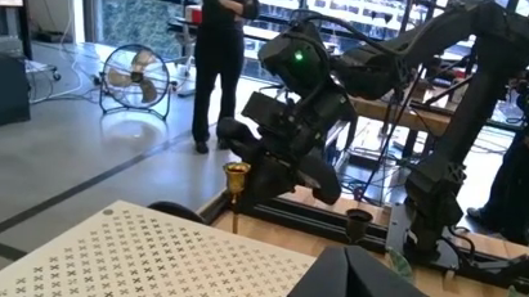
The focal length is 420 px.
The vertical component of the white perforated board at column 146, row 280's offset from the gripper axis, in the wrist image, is 0.129 m down.
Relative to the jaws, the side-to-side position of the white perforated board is 0.145 m left.
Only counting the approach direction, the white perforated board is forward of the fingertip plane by 0.204 m.
